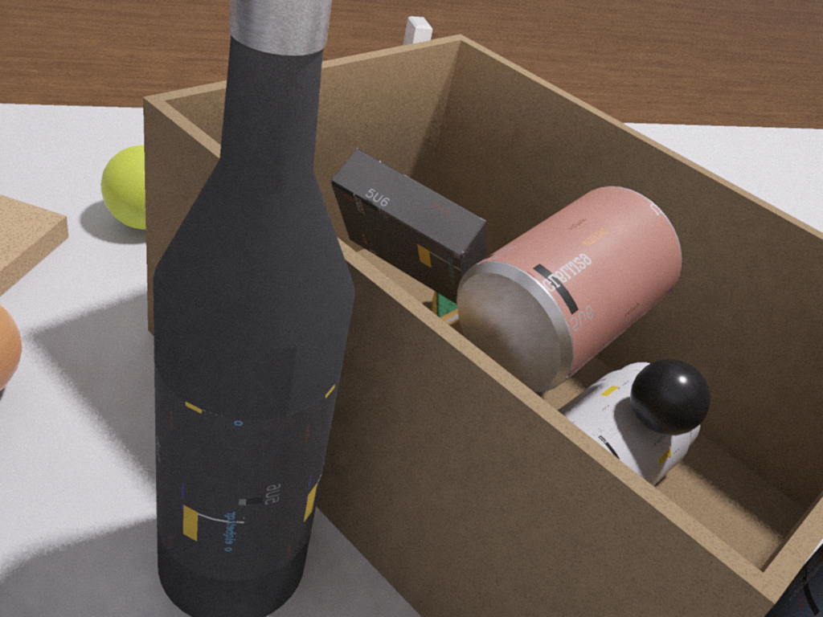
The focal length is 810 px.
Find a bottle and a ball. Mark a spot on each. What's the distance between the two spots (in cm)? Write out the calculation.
Bottle: pixel (250, 333), depth ≈ 28.1 cm
Ball: pixel (670, 397), depth ≈ 43.2 cm
Gap across the image ≈ 19.8 cm
Depth gap = 43.2 − 28.1 = 15.1 cm
Straight-line distance = √(gap across the image² + depth gap²) = √(19.8² + 15.1²) = 24.9 cm
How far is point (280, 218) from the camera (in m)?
0.272
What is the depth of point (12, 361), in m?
0.456
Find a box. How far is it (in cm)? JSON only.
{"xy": [408, 223], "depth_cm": 44.3}
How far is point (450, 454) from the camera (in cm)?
35.6
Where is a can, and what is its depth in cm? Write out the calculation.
Location: (570, 285)
Opposite edges: (527, 231), (616, 337)
Span in the image = √((616 − 527)² + (337 − 231)²) = 138 px
True span ≈ 7.0 cm
Distance from the camera = focal length × true span / span in the image = 810 × 7.0 / 138 = 41.1 cm
